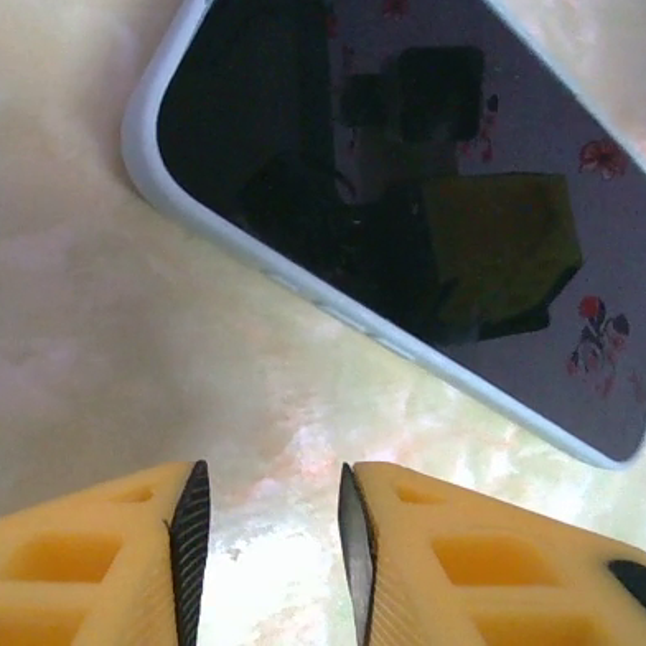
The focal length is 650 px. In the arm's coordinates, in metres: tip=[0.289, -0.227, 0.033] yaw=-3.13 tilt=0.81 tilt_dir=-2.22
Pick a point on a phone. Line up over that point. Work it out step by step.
Phone: pixel (401, 168)
Spot straight below the gripper: (218, 432)
Gap right in the picture ~ 0.030 m
Gap up in the picture ~ 0.048 m
Picture right, in the arm's axes = (cos(yaw), sin(yaw)) = (cos(-3.13), sin(-3.13)) = (-1.000, -0.012)
Picture up, in the arm's axes = (-sin(yaw), cos(yaw)) = (0.012, -1.000)
Move = gap right * picture right + gap up * picture up = 0.030 * (-1.000, -0.012) + 0.048 * (0.012, -1.000) = (-0.029, -0.048) m
Target = tip + move = (0.289, -0.227) + (-0.029, -0.048) = (0.260, -0.275) m
Length of the move = sqrt((-0.029)**2 + (-0.048)**2) = 0.056 m
Lined up already (within 0.02 m)? 0.056 >= 0.02, so no
